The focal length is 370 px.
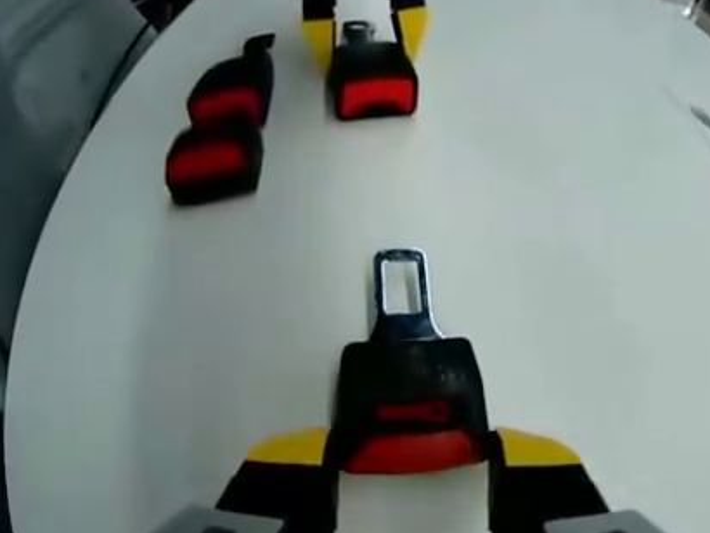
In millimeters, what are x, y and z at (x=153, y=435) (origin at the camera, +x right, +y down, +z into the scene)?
(-89, 71, 128)

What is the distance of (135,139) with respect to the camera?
22.8cm

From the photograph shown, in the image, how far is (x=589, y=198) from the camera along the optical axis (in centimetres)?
17.7

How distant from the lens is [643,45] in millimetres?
320

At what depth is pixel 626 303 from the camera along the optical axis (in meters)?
0.144

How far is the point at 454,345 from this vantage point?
0.406ft

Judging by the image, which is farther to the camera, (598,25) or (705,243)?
(598,25)

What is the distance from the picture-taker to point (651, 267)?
0.152 metres

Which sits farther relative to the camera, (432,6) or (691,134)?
(432,6)

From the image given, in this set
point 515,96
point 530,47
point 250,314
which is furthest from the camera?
point 530,47

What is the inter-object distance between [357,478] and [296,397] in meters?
0.039

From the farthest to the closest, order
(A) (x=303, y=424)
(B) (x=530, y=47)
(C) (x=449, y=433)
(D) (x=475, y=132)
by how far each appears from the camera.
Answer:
1. (B) (x=530, y=47)
2. (D) (x=475, y=132)
3. (A) (x=303, y=424)
4. (C) (x=449, y=433)

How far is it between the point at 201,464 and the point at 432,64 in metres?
0.293

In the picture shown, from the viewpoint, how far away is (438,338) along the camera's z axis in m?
0.138

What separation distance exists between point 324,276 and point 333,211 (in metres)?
0.036

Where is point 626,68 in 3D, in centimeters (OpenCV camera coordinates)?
(28.4, -22.0, 27.1)

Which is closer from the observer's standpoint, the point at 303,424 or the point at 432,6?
the point at 303,424

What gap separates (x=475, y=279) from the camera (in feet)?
0.512

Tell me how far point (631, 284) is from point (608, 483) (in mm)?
101

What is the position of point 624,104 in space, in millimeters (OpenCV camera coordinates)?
(228, -144, 231)

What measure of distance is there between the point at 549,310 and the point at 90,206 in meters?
0.277

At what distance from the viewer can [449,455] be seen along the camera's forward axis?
0.099m

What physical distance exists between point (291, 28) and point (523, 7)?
0.946ft
